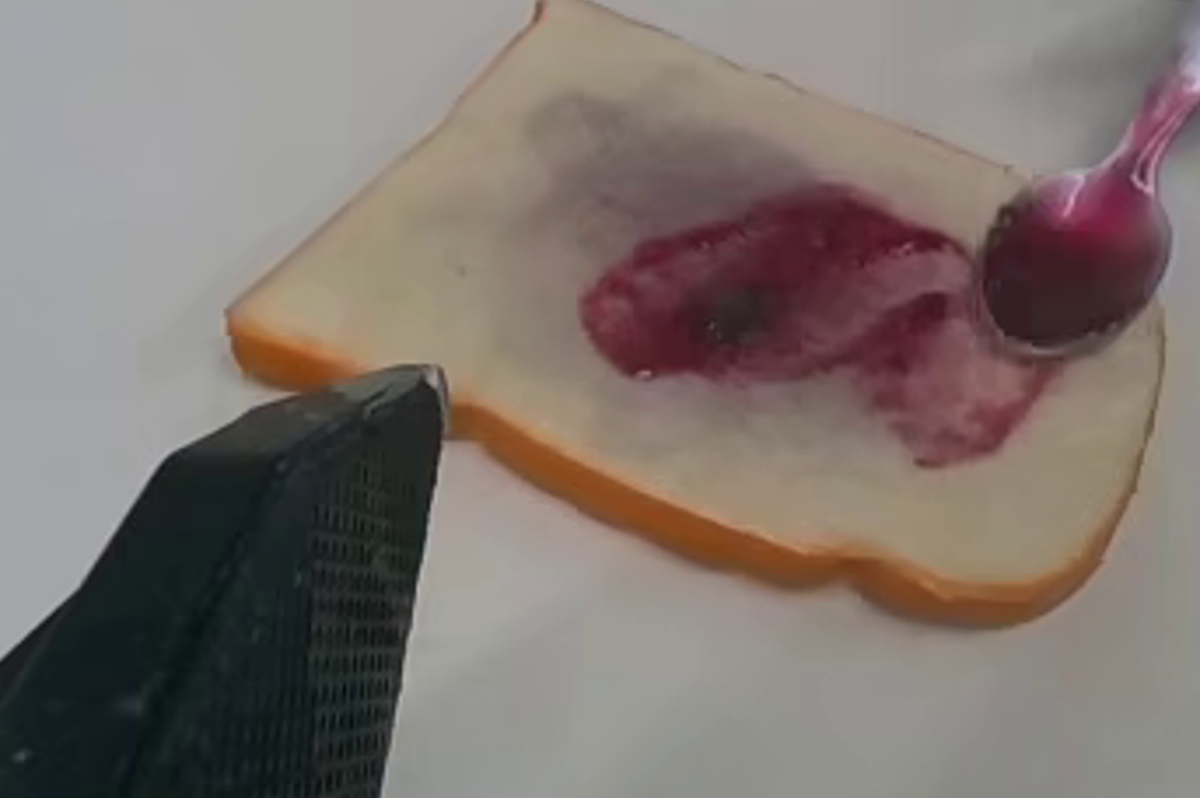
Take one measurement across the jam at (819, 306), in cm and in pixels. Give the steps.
True size ~ 7.1 cm
Edge pixels: (632, 250), (1054, 377)
Size in pixels = sqrt((1054 - 632)**2 + (377 - 250)**2) = 441 px
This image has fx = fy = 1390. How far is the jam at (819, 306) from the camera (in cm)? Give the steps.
Distance from the camera = focal length * true size / size in pixels = 1390 * 7.1 / 441 = 22.4 cm
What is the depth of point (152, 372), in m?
0.206
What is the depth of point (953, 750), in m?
0.184
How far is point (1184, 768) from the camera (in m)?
0.188
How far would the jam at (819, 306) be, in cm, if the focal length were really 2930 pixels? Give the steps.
Distance from the camera = focal length * true size / size in pixels = 2930 * 7.1 / 441 = 47.2 cm
